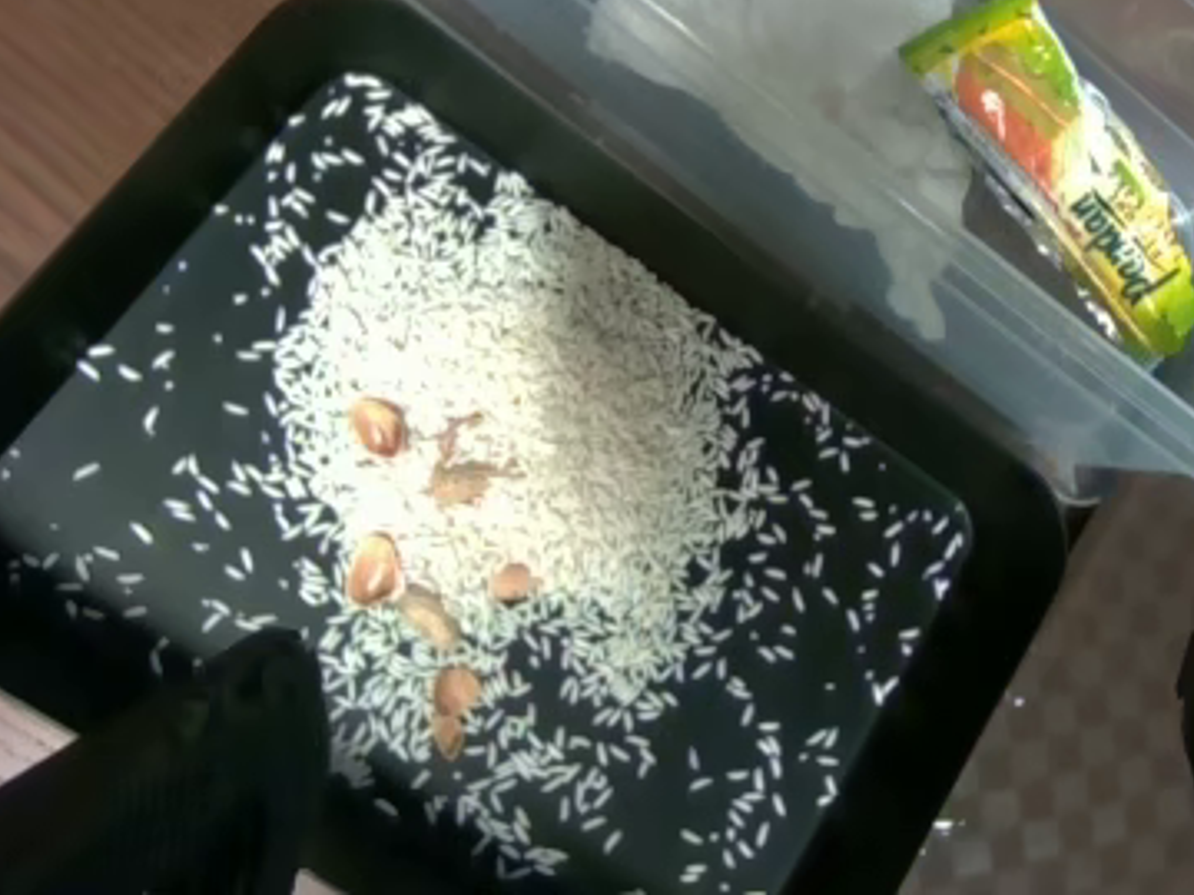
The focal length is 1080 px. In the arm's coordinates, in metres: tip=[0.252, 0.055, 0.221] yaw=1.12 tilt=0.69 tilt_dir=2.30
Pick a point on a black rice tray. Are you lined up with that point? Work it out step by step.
Black rice tray: pixel (101, 515)
Spot straight below the gripper: (500, 545)
Error right in the image ≈ -0.104 m
Error up in the image ≈ 0.008 m
Image right, in the arm's axes = (cos(yaw), sin(yaw)) = (cos(1.12), sin(1.12)) = (0.436, 0.900)
Image up, in the arm's axes = (-sin(yaw), cos(yaw)) = (-0.900, 0.436)
Move = error right · image right + error up · image up = -0.104 · (0.436, 0.900) + 0.008 · (-0.900, 0.436) = (-0.053, -0.090) m
Goal = tip + move = (0.252, 0.055) + (-0.053, -0.090) = (0.199, -0.035) m
Distance to move = √((-0.053)² + (-0.090)²) = 0.104 m
Lined up (within 0.02 m)? 0.104 ≥ 0.02, so no
